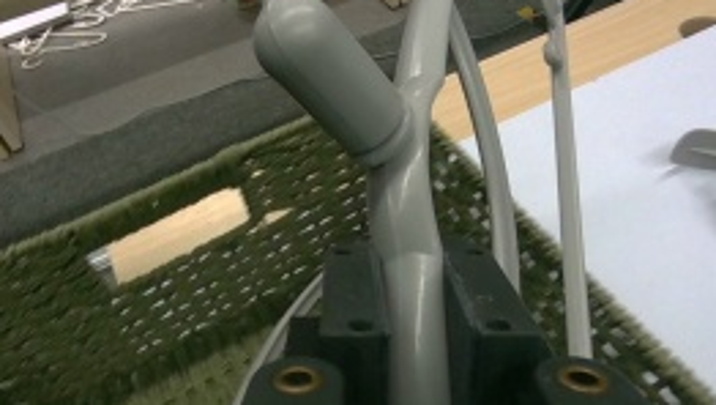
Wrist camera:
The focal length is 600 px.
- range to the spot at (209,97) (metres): 1.70
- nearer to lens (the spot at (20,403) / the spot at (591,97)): spot at (20,403)
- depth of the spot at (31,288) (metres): 0.28
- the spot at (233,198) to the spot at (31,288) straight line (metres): 0.18
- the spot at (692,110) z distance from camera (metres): 0.45
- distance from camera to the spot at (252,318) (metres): 0.35
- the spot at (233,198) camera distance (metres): 0.43
